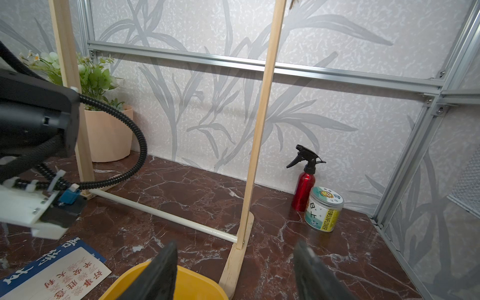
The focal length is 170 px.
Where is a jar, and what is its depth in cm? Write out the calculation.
Position in the image: (325, 201)
Edge pixels: (316, 228), (330, 189)
Apparent size = sqrt((330 - 316)^2 + (228 - 189)^2) = 41 px
Actual size: about 10.8 cm
Distance = focal length * actual size / apparent size = 170 * 10.8 / 41 = 44.8 cm
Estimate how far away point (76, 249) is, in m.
0.321
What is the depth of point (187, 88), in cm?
65.9
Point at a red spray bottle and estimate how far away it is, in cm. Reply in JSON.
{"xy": [305, 154], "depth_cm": 48.4}
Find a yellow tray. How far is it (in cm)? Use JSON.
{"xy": [195, 286], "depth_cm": 24.7}
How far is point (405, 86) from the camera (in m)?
0.457
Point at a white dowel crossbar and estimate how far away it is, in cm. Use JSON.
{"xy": [194, 225], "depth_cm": 38.7}
